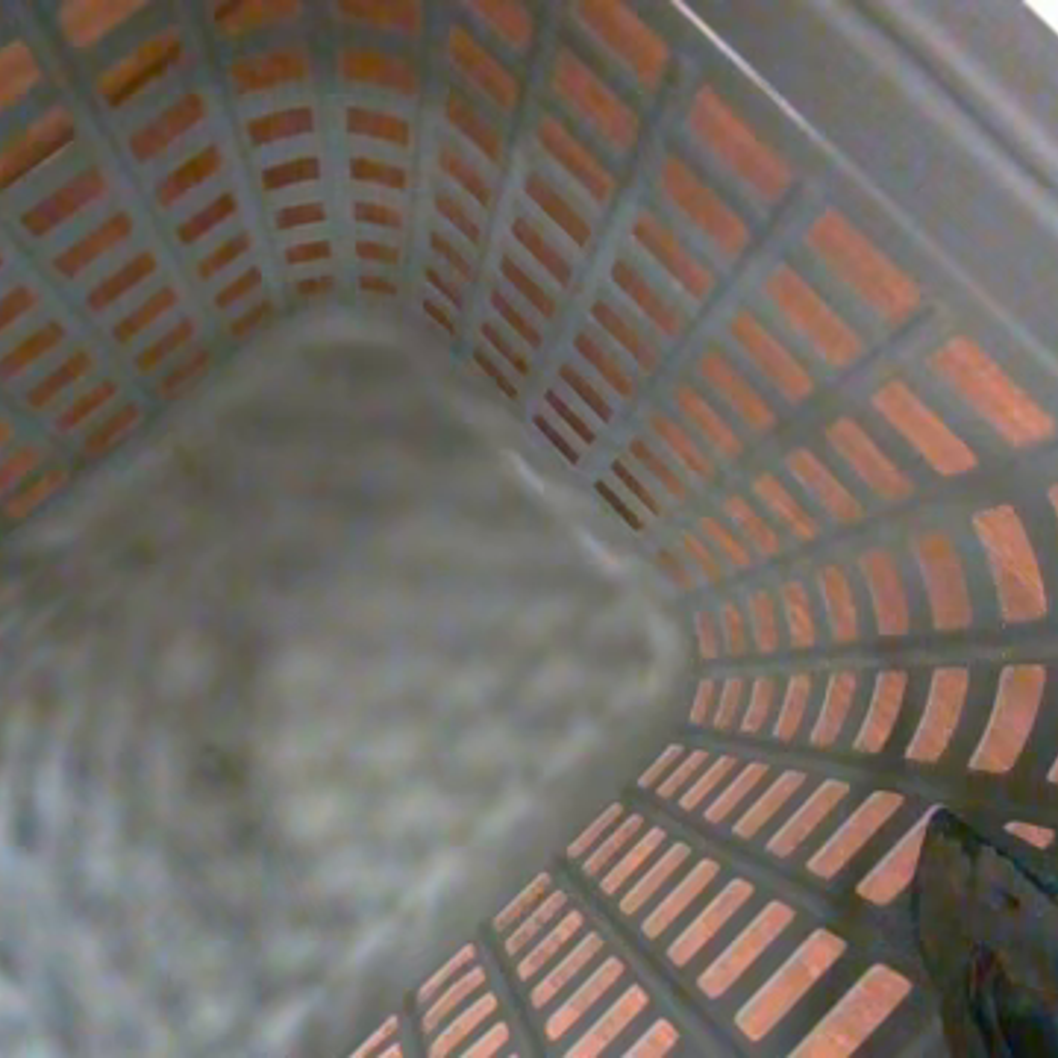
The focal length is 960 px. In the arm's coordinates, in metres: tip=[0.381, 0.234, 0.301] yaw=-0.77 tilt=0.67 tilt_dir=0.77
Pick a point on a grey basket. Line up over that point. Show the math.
Grey basket: at (936, 395)
Where the gripper would land: (426, 771)
Offset right in the image ~ 0.102 m
Offset up in the image ~ 0.082 m
Image right, in the arm's axes = (cos(yaw), sin(yaw)) = (cos(-0.77), sin(-0.77)) = (0.718, -0.696)
Image up, in the arm's axes = (-sin(yaw), cos(yaw)) = (0.696, 0.718)
Move = offset right * image right + offset up * image up = 0.102 * (0.718, -0.696) + 0.082 * (0.696, 0.718) = (0.130, -0.012) m
New position = tip + move = (0.381, 0.234) + (0.130, -0.012) = (0.511, 0.222) m
Distance to move = sqrt(0.130**2 + (-0.012)**2) = 0.131 m
Lined up before moving (within 0.02 m)? 0.131 >= 0.02, so no
